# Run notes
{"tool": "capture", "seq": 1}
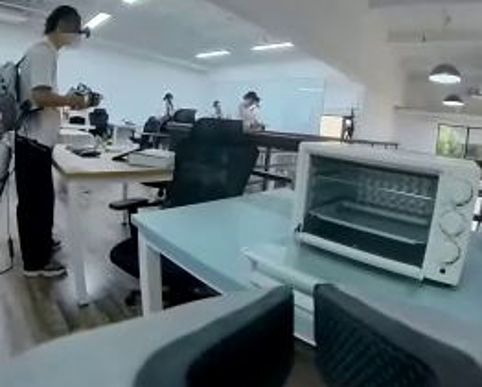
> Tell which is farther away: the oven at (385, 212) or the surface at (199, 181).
surface at (199, 181)
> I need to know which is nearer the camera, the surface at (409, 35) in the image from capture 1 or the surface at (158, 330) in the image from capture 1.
surface at (158, 330) in the image from capture 1
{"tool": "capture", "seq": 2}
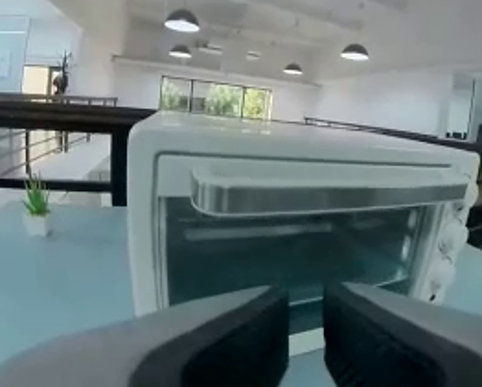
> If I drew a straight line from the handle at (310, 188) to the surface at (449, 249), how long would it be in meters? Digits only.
0.28
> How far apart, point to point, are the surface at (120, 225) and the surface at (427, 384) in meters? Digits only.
0.68
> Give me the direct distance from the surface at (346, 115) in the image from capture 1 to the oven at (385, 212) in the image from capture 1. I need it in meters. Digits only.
4.83
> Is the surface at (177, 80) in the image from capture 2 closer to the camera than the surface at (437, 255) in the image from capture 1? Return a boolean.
False
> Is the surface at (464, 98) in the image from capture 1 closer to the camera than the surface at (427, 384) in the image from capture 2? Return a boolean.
False
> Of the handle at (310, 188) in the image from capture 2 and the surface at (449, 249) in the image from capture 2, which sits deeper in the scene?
surface at (449, 249) in the image from capture 2
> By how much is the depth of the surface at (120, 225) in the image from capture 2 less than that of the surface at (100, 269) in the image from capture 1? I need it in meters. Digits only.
1.35
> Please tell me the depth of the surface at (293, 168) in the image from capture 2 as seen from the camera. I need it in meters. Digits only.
0.22
